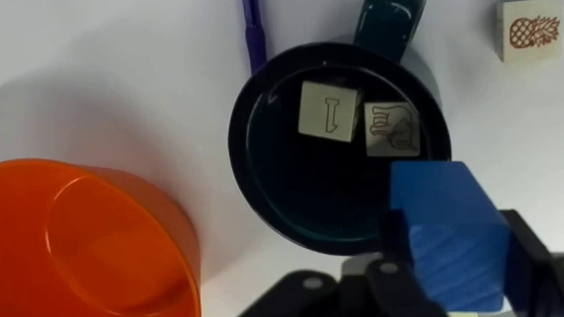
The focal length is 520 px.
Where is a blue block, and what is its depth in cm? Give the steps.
Position in the image: (453, 218)
Edge pixels: (408, 235), (508, 237)
Size in pixels = sqrt((508 - 408)^2 + (237 - 235)^2) = 100 px
True size: about 3.0 cm
Distance = focal length * true size / size in pixels = 520 * 3.0 / 100 = 15.6 cm
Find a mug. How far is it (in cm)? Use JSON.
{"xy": [311, 181], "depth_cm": 29.7}
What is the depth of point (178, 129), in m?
0.350
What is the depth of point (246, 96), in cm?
24.1
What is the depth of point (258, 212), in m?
0.263
